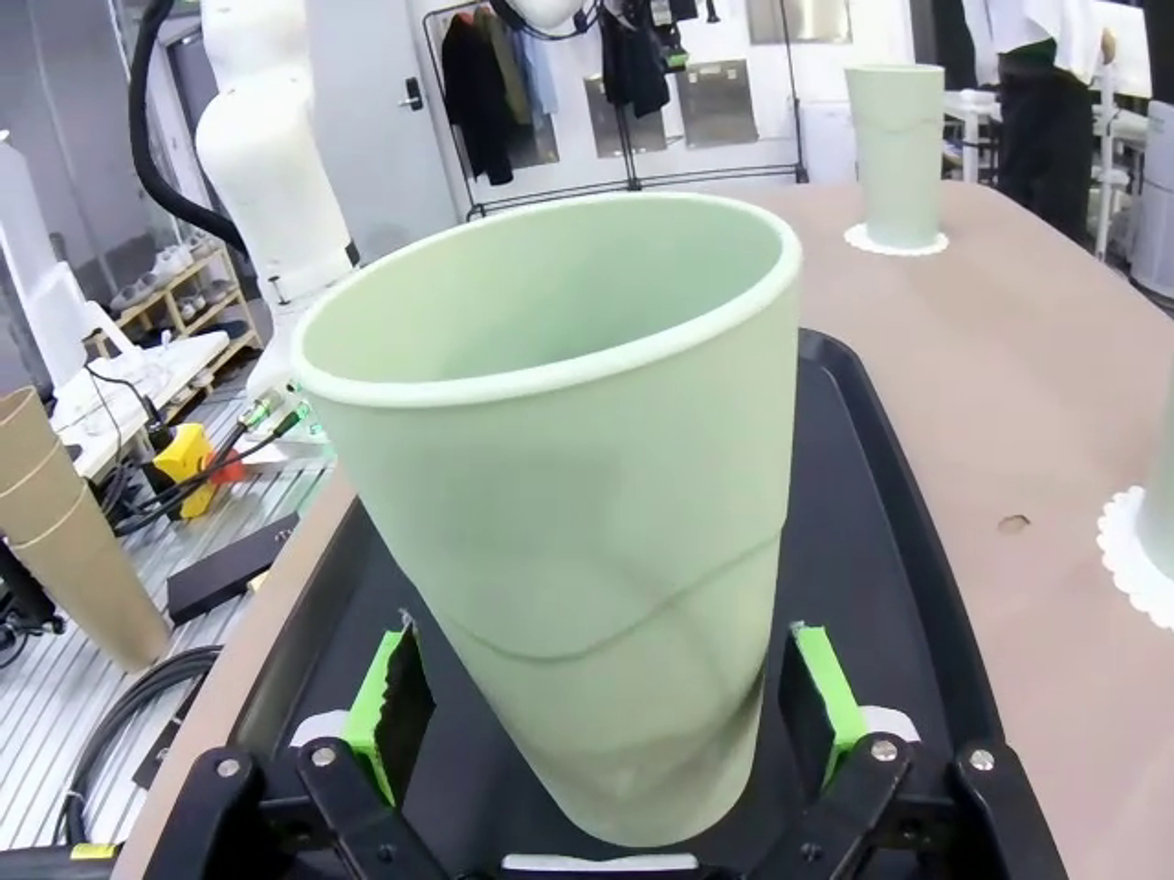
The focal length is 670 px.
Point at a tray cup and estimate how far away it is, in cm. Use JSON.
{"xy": [553, 385], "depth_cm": 7.3}
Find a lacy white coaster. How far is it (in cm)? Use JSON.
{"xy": [1140, 578], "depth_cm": 20.4}
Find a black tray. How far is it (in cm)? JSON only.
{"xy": [863, 567], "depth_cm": 24.6}
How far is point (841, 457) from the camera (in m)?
0.303
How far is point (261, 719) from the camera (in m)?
0.220
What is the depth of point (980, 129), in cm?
211.2
